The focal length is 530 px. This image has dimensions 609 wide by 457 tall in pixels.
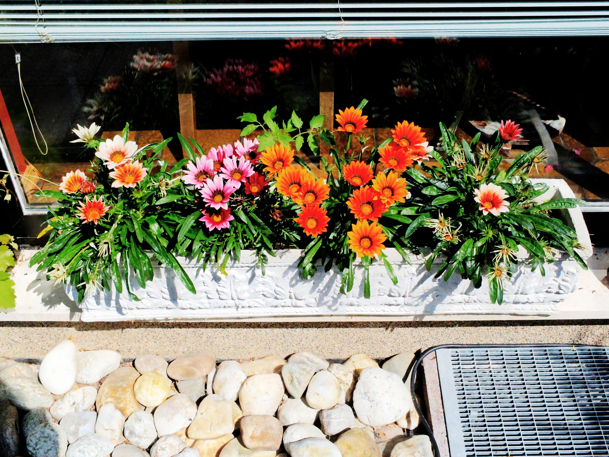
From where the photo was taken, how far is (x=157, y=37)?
242 centimetres

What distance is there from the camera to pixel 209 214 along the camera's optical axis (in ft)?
6.95

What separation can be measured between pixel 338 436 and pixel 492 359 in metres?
0.88

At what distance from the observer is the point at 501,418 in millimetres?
2444

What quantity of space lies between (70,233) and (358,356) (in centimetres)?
150

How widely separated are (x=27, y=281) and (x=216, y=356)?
1.05 metres

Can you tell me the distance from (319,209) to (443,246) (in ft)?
2.02

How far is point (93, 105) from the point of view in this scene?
2.64 metres

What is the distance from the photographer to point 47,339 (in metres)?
2.71

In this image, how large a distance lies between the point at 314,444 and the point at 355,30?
6.10ft

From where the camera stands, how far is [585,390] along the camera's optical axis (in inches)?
99.5

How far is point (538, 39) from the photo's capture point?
2.49 metres

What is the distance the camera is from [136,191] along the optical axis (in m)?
2.23

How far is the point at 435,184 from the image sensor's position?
7.58 feet

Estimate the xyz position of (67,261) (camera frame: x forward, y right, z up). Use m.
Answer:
(2.20, -0.99, -0.14)

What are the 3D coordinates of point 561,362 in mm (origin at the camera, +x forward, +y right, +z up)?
(2635, 1280, -666)

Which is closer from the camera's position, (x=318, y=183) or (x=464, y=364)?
(x=318, y=183)

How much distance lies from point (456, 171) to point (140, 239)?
1.38 m

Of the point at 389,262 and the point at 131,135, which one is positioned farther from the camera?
the point at 131,135

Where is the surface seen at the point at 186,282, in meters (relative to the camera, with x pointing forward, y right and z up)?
(2.26, -0.51, -0.23)

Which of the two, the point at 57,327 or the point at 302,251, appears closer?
the point at 302,251
